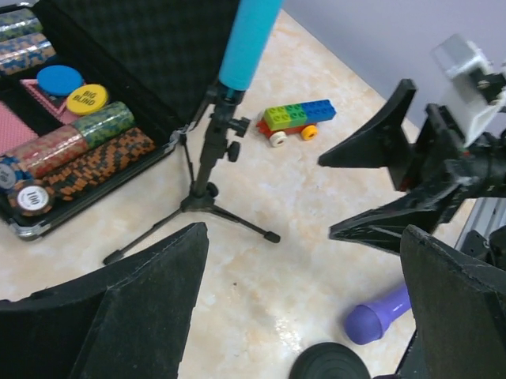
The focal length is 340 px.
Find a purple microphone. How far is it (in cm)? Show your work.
Position in the image: (379, 312)
Edges: (371, 301), (386, 330)
Size in pixels = √((386 − 371)² + (330 − 301)²) = 33 px
Physical size ≈ 4.0 cm
Depth = focal length × physical size / size in pixels = 340 × 4.0 / 33 = 41.2 cm
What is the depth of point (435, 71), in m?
0.730
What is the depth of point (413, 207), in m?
0.263
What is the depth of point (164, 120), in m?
0.463
